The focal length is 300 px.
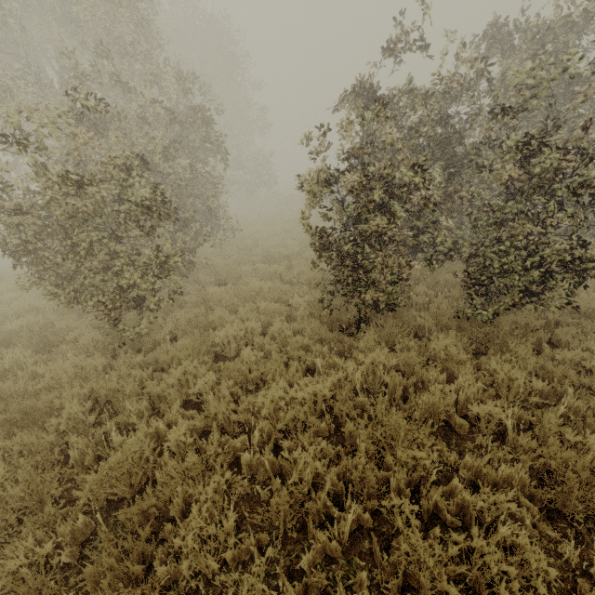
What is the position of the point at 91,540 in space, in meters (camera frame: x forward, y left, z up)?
(3.09, 2.14, -2.52)

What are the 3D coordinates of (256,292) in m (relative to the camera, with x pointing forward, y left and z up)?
(8.60, 1.20, 0.15)

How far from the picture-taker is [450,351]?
4859 millimetres

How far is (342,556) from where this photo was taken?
2.82m

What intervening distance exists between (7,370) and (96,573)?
197 inches

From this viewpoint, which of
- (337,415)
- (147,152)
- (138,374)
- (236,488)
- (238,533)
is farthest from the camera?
(147,152)

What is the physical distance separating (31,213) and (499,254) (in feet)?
27.3

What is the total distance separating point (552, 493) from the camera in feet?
9.62

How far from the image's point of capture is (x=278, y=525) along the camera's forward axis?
10.00 ft

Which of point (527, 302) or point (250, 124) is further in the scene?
point (250, 124)

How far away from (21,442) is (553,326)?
918 centimetres

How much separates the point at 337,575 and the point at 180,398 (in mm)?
3131

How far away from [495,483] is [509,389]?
6.49 ft

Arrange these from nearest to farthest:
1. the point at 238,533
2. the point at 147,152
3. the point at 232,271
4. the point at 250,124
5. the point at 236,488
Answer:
the point at 238,533
the point at 236,488
the point at 147,152
the point at 232,271
the point at 250,124

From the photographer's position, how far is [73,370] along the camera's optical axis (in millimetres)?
4766

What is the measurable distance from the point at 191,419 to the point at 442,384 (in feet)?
12.5

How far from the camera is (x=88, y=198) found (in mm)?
4816

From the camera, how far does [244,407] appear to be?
4.22m

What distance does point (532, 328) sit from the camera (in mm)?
5598

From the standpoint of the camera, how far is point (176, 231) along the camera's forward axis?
351 inches

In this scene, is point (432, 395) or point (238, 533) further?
point (432, 395)

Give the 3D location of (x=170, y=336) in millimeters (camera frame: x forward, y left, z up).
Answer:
(6266, 2673, -813)

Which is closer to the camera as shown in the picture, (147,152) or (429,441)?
(429,441)
